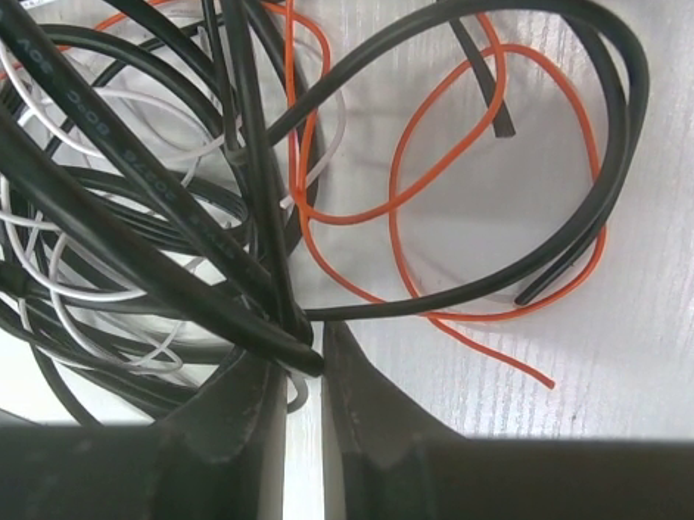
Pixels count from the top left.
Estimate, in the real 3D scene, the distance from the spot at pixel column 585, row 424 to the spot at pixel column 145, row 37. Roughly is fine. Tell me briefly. Close to 0.17 metres.
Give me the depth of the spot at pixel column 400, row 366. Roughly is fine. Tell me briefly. Maybe 0.18 metres.
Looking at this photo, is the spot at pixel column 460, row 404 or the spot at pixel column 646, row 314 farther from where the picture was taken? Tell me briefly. That's the spot at pixel column 460, row 404.
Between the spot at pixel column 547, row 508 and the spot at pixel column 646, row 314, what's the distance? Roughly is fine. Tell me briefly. About 0.13 metres apart.
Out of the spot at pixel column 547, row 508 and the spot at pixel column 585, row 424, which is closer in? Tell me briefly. The spot at pixel column 547, row 508, by the look of it.
